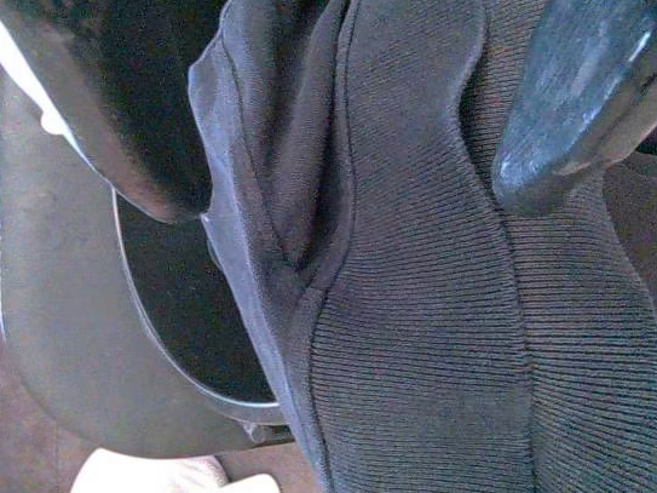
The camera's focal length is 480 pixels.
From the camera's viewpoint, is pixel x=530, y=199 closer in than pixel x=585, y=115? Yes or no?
no
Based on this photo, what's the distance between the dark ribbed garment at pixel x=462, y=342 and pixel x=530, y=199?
about 3.4 cm
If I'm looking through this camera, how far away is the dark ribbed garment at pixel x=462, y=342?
about 10.2 cm
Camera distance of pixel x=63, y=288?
about 36.5 cm
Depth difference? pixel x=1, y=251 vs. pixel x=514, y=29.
about 26.3 cm
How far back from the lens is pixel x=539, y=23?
about 7.5 cm
